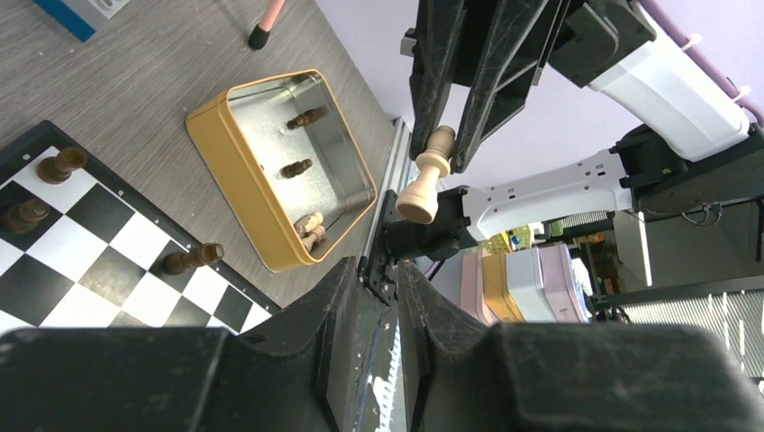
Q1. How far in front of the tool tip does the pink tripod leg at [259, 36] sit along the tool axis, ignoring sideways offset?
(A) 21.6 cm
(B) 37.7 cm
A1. B

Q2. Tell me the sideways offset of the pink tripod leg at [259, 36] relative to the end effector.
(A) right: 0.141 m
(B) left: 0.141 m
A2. B

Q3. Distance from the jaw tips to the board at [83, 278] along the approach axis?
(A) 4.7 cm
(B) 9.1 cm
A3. A

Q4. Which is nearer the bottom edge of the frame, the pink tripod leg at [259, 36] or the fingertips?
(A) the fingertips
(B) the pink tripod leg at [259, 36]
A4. A

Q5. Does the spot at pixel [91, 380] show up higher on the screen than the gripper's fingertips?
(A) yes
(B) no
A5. B

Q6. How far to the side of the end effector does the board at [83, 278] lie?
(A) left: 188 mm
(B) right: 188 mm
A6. A

